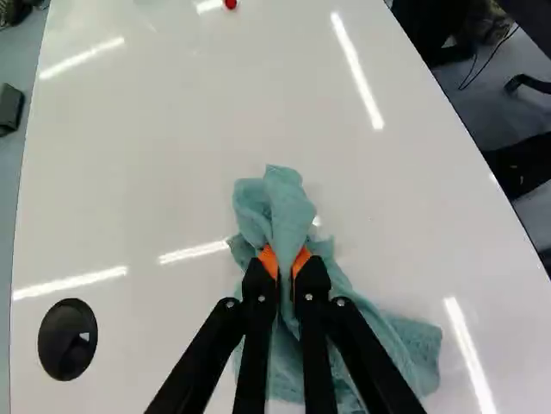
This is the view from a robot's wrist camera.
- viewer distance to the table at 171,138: 26.8 cm.
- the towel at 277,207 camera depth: 15.5 cm.
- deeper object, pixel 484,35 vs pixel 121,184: Pixel 484,35.
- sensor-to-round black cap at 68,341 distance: 21.1 cm.
